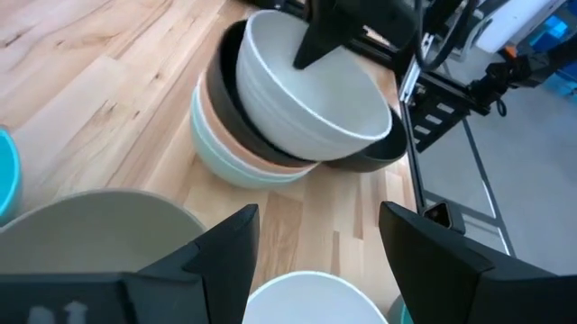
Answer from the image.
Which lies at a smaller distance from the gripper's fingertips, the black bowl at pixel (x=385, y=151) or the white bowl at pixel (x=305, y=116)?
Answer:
the white bowl
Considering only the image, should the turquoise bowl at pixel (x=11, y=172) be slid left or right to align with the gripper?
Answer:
right
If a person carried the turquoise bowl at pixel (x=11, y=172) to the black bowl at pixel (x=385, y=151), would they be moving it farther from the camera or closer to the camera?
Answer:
farther
